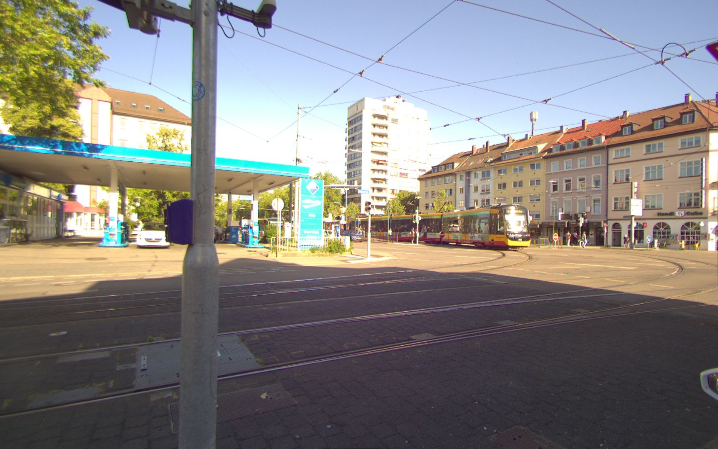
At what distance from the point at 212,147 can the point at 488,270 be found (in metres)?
11.8

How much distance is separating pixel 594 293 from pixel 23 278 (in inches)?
578

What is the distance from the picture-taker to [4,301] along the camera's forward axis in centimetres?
635

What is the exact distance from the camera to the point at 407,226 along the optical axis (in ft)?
150

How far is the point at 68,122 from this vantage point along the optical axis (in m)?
44.0

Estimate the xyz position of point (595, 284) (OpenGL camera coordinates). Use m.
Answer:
(6.05, -1.42, -9.55)

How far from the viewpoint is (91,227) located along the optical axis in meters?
41.1

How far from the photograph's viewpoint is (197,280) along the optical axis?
953 centimetres

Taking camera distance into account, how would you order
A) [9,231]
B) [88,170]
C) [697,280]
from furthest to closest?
1. [88,170]
2. [9,231]
3. [697,280]

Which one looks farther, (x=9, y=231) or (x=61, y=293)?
(x=9, y=231)

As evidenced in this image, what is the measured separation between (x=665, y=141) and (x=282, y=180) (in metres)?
51.0

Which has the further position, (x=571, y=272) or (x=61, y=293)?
(x=571, y=272)

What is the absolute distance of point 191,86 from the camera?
1.51 m

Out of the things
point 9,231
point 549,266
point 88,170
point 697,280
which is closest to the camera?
point 697,280

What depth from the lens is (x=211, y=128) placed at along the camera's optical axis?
67.4 inches

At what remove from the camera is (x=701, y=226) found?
45304mm

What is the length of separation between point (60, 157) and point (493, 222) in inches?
1113

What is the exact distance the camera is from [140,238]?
2063 centimetres

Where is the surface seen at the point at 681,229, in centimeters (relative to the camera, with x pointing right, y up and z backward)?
(4097, -22, -4719)

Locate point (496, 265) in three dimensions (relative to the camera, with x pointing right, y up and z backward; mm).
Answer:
(5273, -1421, -14432)

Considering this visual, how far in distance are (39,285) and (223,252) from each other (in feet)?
32.9

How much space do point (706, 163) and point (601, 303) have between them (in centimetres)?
5401

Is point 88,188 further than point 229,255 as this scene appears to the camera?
Yes
